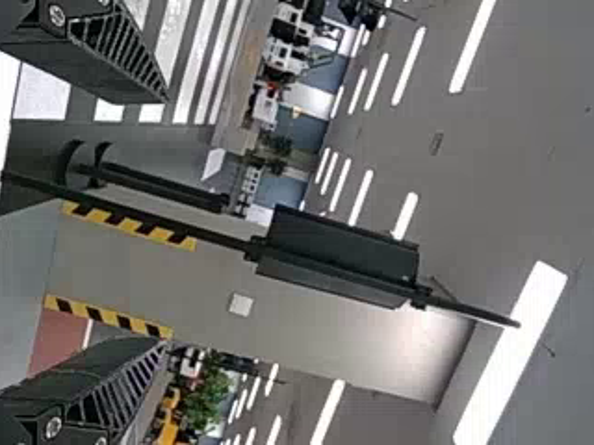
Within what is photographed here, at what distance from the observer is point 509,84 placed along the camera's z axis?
303.0 cm

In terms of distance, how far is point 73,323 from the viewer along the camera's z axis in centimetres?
320.4

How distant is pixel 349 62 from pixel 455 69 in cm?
667.2

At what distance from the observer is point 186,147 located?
4.749 metres

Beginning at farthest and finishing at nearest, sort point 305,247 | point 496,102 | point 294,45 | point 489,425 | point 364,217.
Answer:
1. point 294,45
2. point 364,217
3. point 496,102
4. point 489,425
5. point 305,247

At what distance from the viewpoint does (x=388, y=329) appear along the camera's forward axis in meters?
2.531

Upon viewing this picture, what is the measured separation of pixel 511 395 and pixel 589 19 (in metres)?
2.294

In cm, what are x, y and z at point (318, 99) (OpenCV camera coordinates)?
(57.5, -325.0, 1052.3)

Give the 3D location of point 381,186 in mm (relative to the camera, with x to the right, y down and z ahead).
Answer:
(1198, -512, 5625)

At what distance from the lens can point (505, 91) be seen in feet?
10.043

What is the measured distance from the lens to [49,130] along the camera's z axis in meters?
1.958

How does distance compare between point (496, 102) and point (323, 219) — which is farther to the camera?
point (496, 102)

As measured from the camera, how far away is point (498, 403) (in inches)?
84.64

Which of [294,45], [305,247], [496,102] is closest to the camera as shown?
[305,247]

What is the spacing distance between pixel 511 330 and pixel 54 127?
8.655ft

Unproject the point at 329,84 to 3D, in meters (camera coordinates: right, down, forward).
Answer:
(0.864, -3.631, 10.470)

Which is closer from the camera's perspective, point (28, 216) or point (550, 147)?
point (28, 216)

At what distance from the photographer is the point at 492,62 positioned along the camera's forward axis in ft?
11.181

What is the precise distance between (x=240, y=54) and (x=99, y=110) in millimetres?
4449

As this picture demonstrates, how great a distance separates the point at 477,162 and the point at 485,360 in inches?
62.28

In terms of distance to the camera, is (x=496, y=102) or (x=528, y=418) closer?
(x=528, y=418)

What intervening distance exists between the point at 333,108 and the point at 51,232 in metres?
9.147

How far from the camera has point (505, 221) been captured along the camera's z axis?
102.36 inches
